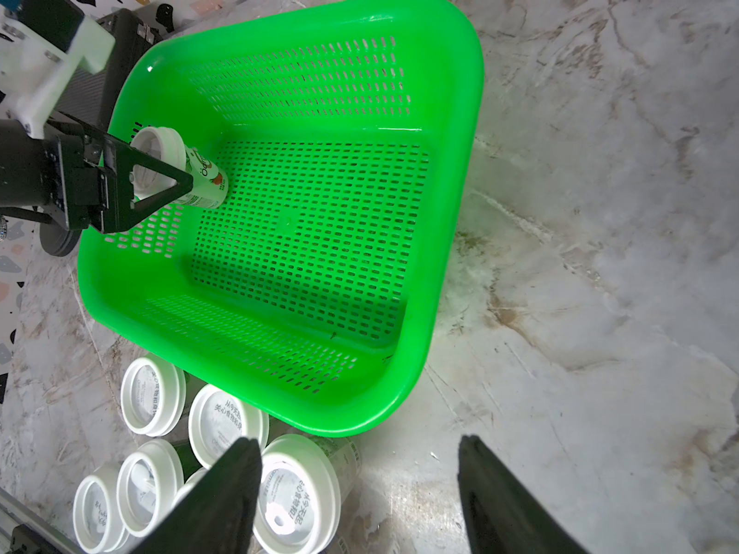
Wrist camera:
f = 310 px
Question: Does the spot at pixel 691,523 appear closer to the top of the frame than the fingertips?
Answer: No

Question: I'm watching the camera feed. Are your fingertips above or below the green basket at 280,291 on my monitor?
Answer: Below

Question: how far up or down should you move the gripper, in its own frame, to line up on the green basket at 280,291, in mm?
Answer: Down by 71mm

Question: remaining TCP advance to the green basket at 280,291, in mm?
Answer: About 220mm

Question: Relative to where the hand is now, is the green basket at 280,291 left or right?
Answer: Left

